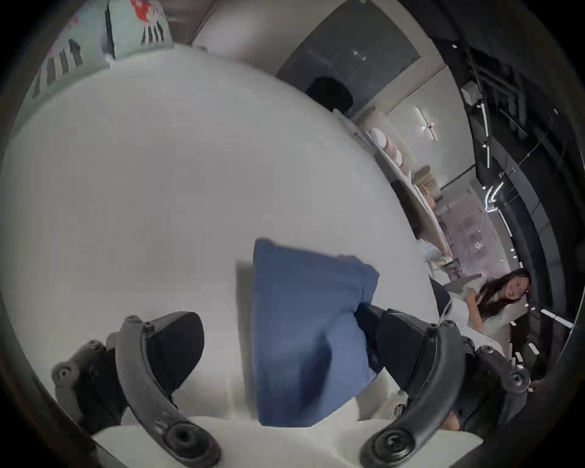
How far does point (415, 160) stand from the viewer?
297.8 centimetres

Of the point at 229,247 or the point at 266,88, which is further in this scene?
the point at 266,88

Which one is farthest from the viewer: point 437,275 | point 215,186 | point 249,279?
point 437,275

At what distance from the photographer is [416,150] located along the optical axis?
2.946m

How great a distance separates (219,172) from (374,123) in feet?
10.161

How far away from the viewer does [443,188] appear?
13.003 feet

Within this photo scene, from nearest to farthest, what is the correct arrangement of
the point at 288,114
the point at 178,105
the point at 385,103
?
the point at 178,105, the point at 288,114, the point at 385,103

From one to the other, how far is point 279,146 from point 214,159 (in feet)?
0.516

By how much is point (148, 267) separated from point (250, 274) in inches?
3.63

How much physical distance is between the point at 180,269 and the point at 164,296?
0.027 metres

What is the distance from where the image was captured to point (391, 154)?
8.003 feet

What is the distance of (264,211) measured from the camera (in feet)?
0.680

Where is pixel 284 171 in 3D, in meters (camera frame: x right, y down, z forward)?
(-0.015, -0.104, 0.276)

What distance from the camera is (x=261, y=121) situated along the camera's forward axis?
33.1 cm

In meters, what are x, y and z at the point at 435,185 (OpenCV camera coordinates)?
(4.124, -1.398, 3.768)

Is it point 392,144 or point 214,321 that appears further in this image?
point 392,144

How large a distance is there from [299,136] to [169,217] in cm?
38.6

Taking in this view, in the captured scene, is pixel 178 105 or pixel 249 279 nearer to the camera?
pixel 249 279

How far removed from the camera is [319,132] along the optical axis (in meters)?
0.529

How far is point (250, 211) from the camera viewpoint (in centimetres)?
19.4

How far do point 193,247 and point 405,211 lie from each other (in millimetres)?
1940

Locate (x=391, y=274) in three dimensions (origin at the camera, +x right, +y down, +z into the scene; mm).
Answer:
(219, 90, 342)

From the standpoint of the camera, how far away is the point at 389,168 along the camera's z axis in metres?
1.854
